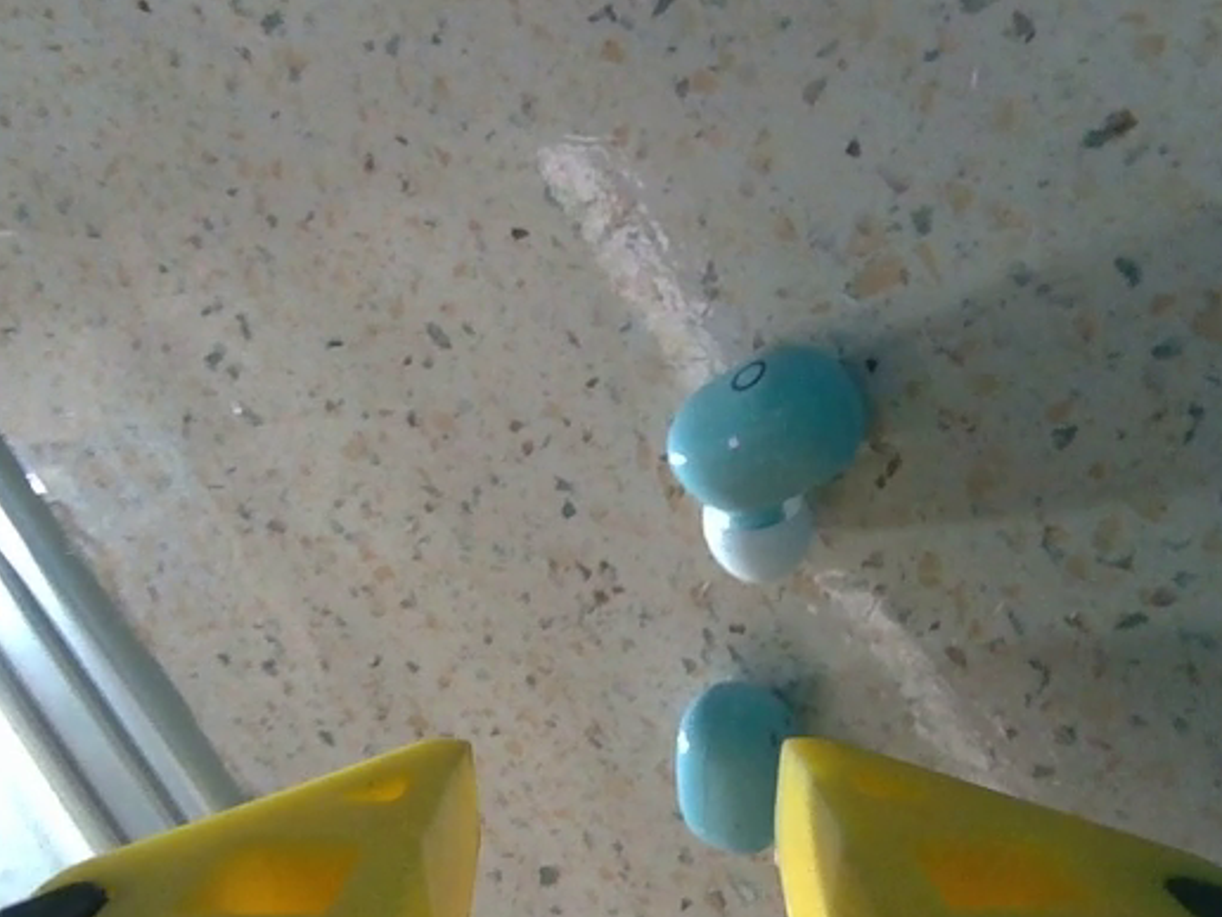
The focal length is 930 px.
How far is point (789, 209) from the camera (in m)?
0.099
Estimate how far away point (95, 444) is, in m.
0.175
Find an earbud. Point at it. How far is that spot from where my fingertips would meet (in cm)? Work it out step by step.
Where the fingertips would meet: at (625, 785), depth ≈ 9.3 cm
Earbud: at (775, 425), depth ≈ 9.5 cm
Forward = object depth − fingertip depth = 9.5 − 9.3 = 0.2 cm
Right of the fingertips ≈ 1.5 cm
Down from the fingertips ≈ -3.6 cm
Distance = √(forward² + right² + down²) = √(0.2² + 1.5² + (-3.6)²) = 3.9 cm
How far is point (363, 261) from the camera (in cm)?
12.9
